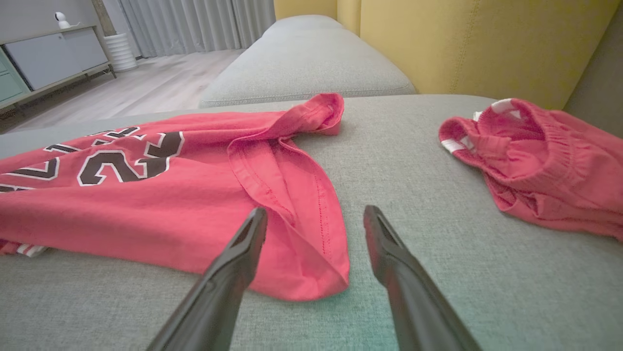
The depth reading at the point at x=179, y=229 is 16.1 cm.
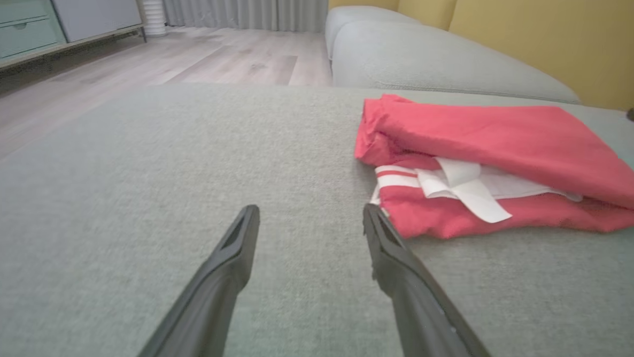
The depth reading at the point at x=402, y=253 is 8.0 cm.
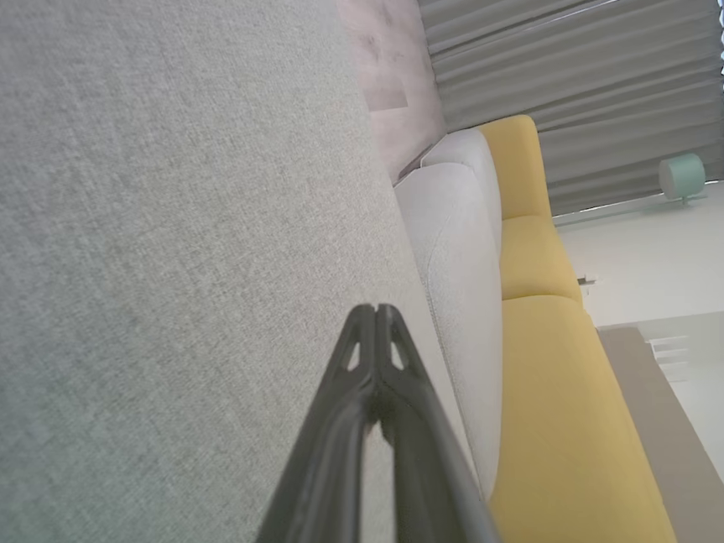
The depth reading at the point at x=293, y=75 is 24.3 cm.
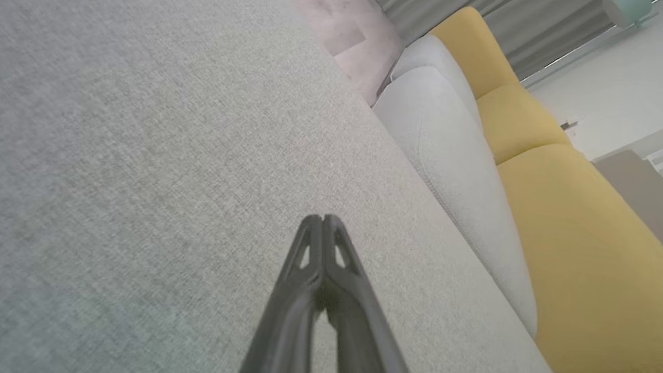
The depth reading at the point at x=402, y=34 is 336.3 cm.
